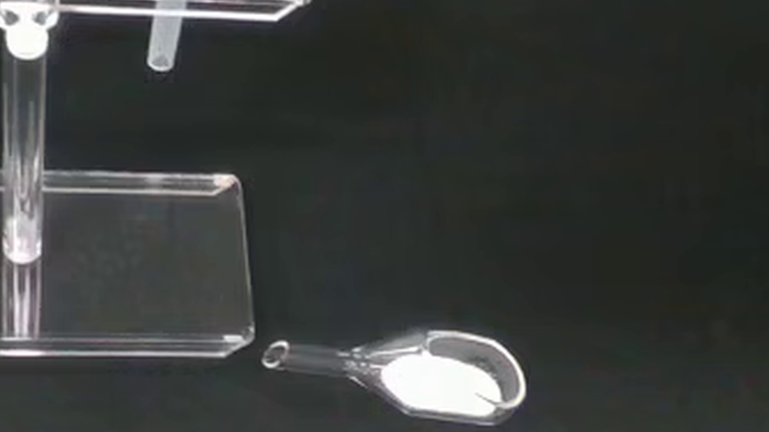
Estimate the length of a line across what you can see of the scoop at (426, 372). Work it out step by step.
Actual size ≈ 10.9 cm
Opposite edges: (265, 353), (527, 385)
Apparent size = √((527 - 265)² + (385 - 353)²) = 264 px
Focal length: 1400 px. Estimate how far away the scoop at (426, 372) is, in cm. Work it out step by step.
Distance from the camera = focal length · actual size / apparent size = 1400 · 10.9 / 264 = 57.8 cm
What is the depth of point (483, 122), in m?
0.71
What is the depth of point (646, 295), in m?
0.64
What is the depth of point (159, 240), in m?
0.63
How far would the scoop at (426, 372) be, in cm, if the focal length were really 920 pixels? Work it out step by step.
Distance from the camera = focal length · actual size / apparent size = 920 · 10.9 / 264 = 38.0 cm
